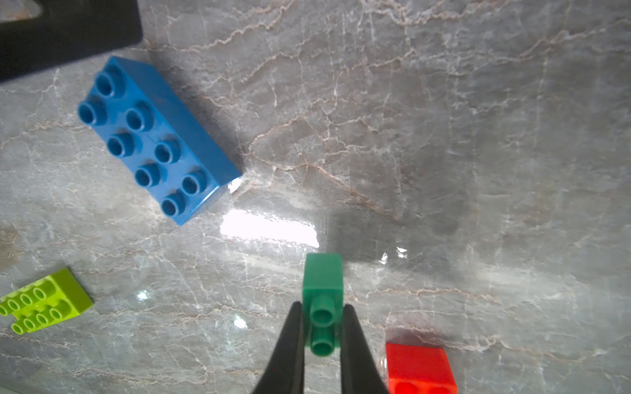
Prompt: In the real world, how wide is the blue lego brick in centimetres? Tell me briefly.
Response: The blue lego brick: about 3.7cm.

Prompt: How much distance separates the camera from the blue lego brick in centimetres? Tell me briefly.
Response: Maybe 9.2cm.

